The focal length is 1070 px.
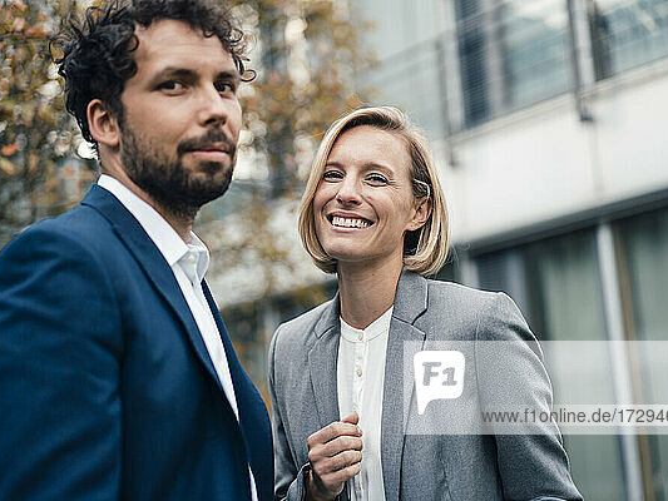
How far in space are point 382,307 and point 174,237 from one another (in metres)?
1.08

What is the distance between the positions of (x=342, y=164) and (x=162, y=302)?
1.22 m

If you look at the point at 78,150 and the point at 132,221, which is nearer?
the point at 132,221

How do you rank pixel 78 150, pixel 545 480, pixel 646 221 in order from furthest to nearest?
pixel 646 221
pixel 78 150
pixel 545 480

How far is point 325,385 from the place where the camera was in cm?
316

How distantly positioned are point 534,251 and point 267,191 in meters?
2.71

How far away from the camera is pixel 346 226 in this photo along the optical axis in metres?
3.13

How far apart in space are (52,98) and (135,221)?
4240mm

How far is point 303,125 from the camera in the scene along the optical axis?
9030 millimetres

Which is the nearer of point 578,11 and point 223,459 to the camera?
point 223,459

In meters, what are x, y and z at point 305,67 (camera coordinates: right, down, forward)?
(-0.26, -1.66, 9.71)

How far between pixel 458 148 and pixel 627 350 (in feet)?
8.61

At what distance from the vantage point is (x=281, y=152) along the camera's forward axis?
9.25 meters

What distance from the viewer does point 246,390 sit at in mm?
2343

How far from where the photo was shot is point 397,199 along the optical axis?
3.19m

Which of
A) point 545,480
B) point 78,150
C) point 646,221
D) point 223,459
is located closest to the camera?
point 223,459

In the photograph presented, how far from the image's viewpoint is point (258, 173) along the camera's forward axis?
1068 cm

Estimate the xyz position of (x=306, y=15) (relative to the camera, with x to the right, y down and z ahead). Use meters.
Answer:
(-0.24, -2.05, 9.35)

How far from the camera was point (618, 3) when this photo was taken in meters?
8.76

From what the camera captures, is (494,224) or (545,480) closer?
(545,480)

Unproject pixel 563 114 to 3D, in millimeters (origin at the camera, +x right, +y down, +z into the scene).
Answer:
(1906, -1130, 8919)

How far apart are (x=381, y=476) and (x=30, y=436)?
52.8 inches

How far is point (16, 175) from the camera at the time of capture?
6.67 m
